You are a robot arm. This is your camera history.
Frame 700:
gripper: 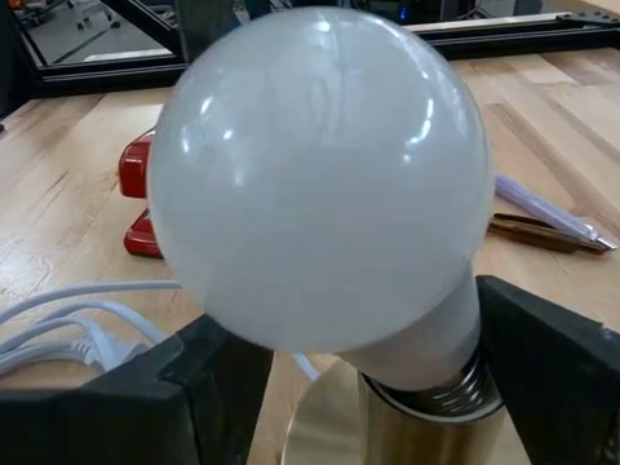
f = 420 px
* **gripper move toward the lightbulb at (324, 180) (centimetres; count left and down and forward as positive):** [+1.2, -4.3, -4.3]
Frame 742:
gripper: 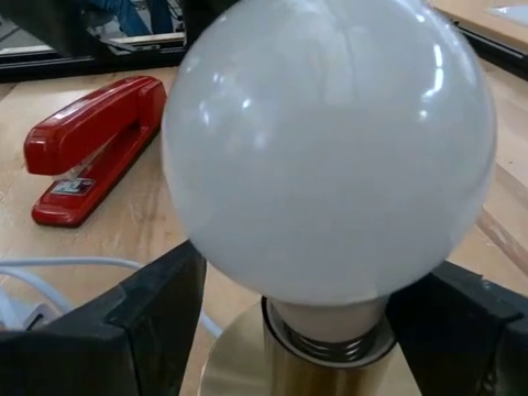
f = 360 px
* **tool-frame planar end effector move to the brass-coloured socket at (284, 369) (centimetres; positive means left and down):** [+0.3, +2.1]
